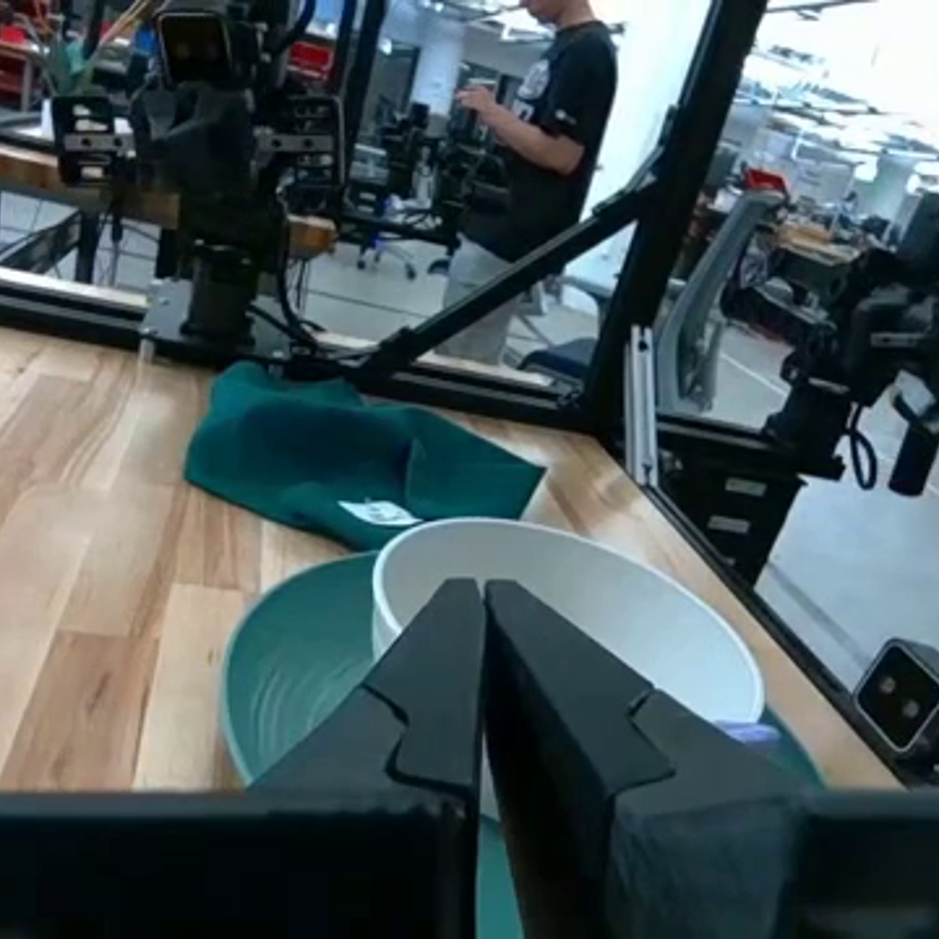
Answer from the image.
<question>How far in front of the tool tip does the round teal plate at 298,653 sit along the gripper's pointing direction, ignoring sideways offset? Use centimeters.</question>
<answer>about 22.6 centimeters</answer>
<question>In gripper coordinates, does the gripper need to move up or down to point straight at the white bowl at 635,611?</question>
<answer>down</answer>
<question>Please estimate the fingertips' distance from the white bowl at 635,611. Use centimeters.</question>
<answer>about 29.0 centimeters</answer>
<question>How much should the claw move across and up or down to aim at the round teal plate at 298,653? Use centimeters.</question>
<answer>left: 6.3 centimeters and down: 14.4 centimeters</answer>
